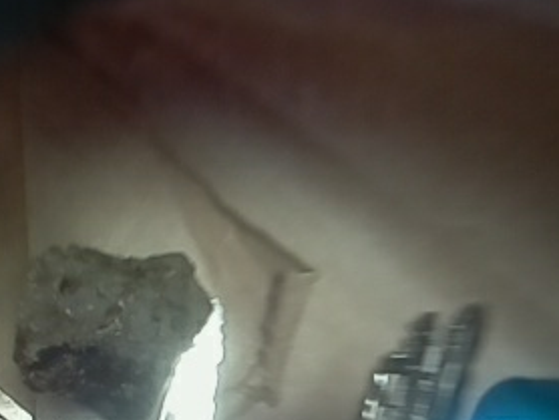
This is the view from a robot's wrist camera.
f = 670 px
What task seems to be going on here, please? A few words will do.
Possibly picking up small objects
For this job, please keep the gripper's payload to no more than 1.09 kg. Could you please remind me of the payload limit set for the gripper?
The gripper's payload limit is 1.09 kg.
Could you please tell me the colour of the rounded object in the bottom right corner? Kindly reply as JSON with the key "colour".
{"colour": "blue"}
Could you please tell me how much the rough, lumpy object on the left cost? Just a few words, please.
Sorry, the photo can't tell me its price.
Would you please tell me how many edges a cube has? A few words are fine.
Twelve edges
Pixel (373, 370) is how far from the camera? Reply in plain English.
135 millimetres, roughly.
